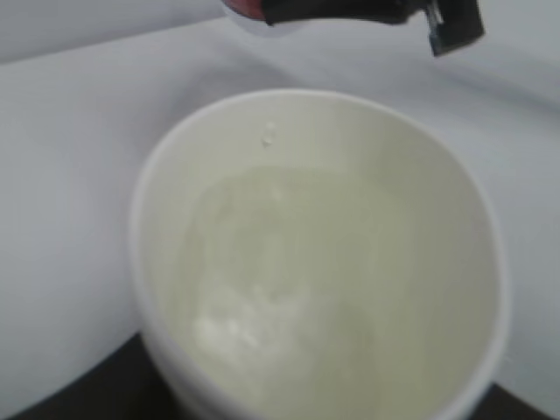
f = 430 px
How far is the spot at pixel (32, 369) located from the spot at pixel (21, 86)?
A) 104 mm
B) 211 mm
B) 211 mm
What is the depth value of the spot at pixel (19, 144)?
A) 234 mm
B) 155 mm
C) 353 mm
A) 234 mm
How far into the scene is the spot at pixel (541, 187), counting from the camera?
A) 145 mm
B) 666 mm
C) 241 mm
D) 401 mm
C) 241 mm
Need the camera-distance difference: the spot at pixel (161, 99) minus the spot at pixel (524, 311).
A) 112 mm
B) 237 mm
A) 112 mm
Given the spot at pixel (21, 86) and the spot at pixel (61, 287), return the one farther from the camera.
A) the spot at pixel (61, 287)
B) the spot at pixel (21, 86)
B) the spot at pixel (21, 86)
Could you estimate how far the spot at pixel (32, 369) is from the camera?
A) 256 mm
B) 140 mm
B) 140 mm
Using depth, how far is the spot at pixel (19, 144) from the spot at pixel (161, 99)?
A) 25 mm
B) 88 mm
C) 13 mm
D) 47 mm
B) 88 mm
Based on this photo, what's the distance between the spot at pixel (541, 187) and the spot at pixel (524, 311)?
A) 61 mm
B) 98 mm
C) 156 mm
B) 98 mm
